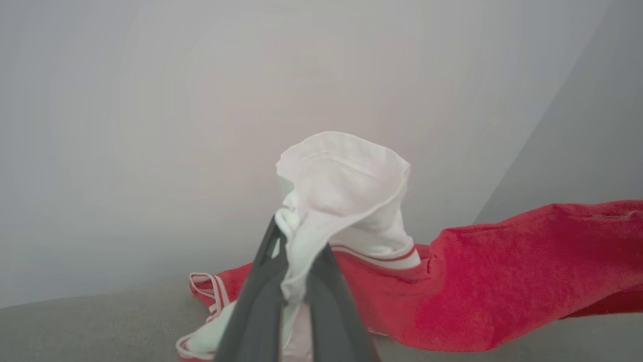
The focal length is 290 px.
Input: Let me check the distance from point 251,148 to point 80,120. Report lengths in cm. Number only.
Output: 21
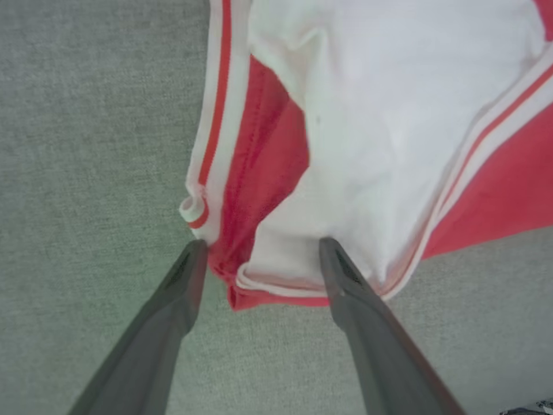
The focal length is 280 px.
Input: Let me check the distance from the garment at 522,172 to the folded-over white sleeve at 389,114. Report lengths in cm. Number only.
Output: 7
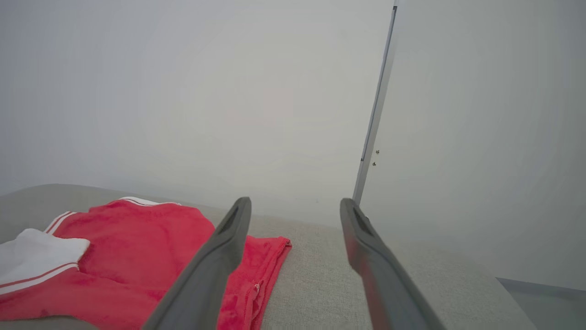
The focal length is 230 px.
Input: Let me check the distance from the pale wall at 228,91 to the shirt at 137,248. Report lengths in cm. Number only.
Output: 43
